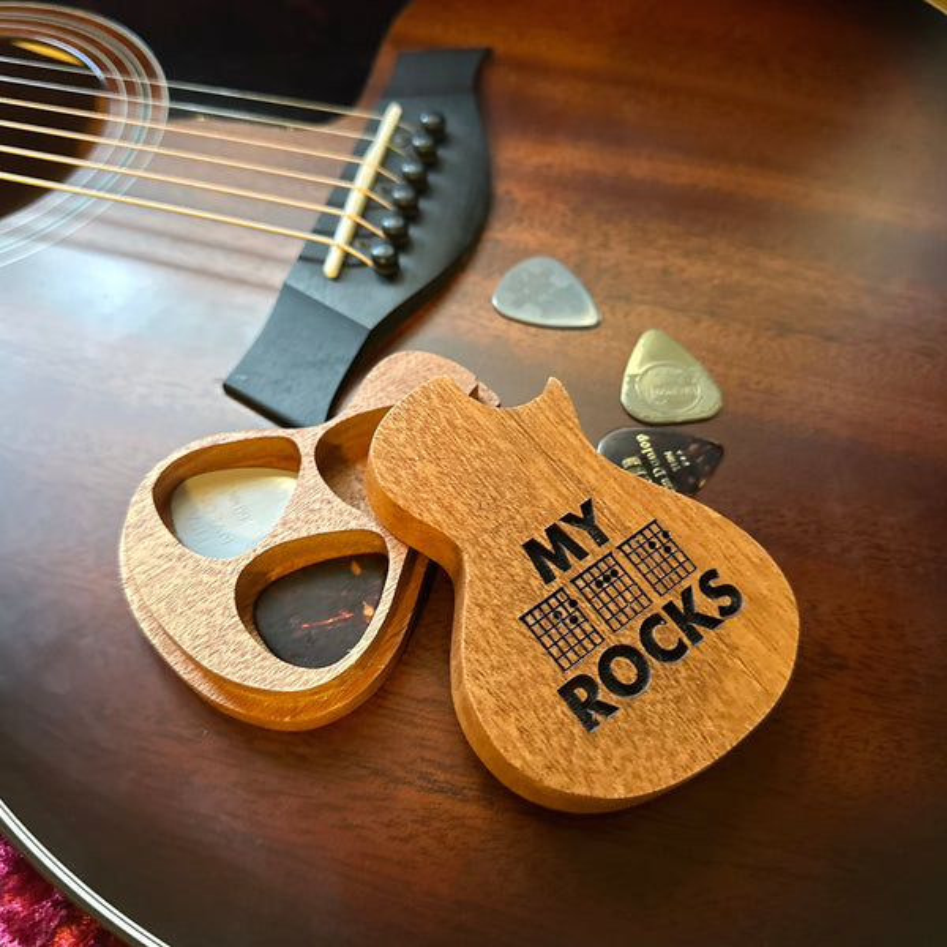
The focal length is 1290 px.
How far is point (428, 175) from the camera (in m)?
0.383
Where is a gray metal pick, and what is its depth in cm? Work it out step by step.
Position in the image: (545, 295)
Endpoints: (499, 283), (597, 310)
Apparent span = √((597 - 499)² + (310 - 283)²) = 102 px
True span ≈ 2.8 cm
Depth = focal length × true span / apparent span = 1290 × 2.8 / 102 = 35.4 cm
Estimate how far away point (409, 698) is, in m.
0.308
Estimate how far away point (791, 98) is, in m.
0.395
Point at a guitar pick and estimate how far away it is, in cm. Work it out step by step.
Position in the image: (663, 456)
Endpoints: (598, 444), (715, 467)
Apparent span = √((715 - 598)² + (467 - 444)²) = 119 px
True span ≈ 3.1 cm
Depth = focal length × true span / apparent span = 1290 × 3.1 / 119 = 33.6 cm
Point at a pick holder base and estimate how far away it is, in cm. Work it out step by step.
Position in the image: (294, 542)
Endpoints: (196, 690), (411, 352)
Apparent span = √((411 - 196)² + (690 - 352)²) = 401 px
True span ≈ 9.6 cm
Depth = focal length × true span / apparent span = 1290 × 9.6 / 401 = 30.9 cm
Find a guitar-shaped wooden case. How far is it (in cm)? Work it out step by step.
Position in the image: (581, 600)
Endpoints: (404, 401), (720, 755)
Apparent span = √((720 - 404)² + (755 - 401)²) = 475 px
True span ≈ 10.8 cm
Depth = focal length × true span / apparent span = 1290 × 10.8 / 475 = 29.3 cm
